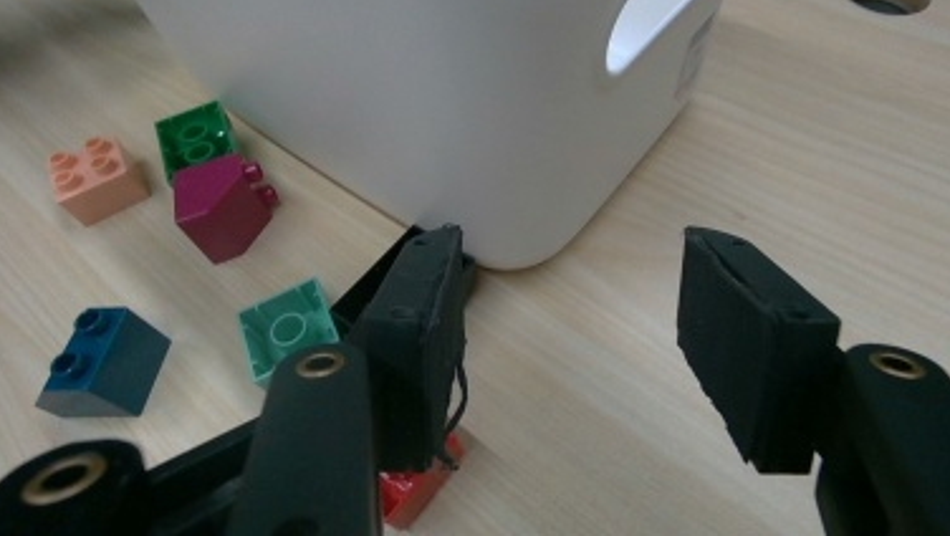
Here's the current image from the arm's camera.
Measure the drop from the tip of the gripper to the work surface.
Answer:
104 mm.
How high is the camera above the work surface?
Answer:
198 mm.
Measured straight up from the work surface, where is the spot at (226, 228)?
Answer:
17 mm.
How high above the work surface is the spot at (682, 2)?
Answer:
88 mm.
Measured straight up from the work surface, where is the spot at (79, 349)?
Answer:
28 mm.
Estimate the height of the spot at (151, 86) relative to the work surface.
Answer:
0 mm.
